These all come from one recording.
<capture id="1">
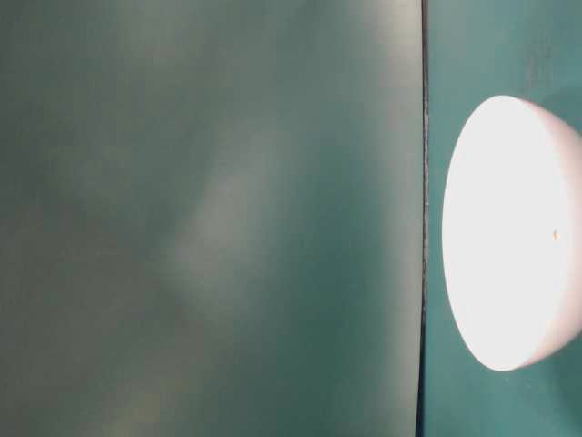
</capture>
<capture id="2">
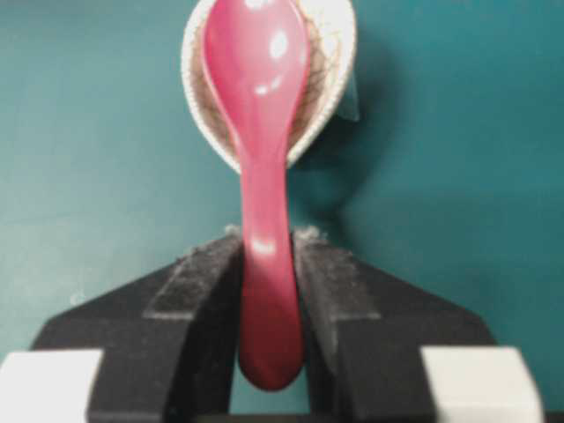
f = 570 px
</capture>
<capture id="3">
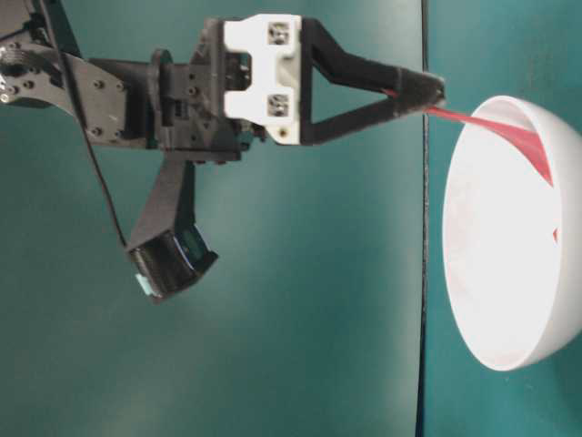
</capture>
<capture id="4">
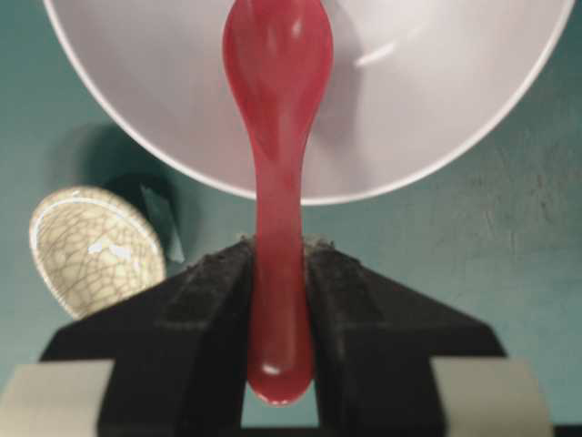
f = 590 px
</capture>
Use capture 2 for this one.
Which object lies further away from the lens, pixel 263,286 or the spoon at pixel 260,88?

the spoon at pixel 260,88

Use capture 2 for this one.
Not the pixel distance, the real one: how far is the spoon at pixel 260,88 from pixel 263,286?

6.0 cm

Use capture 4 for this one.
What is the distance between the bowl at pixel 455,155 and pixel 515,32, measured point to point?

4.0 cm

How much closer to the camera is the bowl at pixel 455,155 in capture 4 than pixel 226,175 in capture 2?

3.7 cm

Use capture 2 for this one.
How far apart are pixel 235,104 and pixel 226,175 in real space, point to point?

5.5 cm

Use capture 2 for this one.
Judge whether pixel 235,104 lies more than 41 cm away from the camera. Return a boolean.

false

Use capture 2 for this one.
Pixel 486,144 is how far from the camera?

20.5 cm

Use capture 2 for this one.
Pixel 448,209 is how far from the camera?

19.8 cm

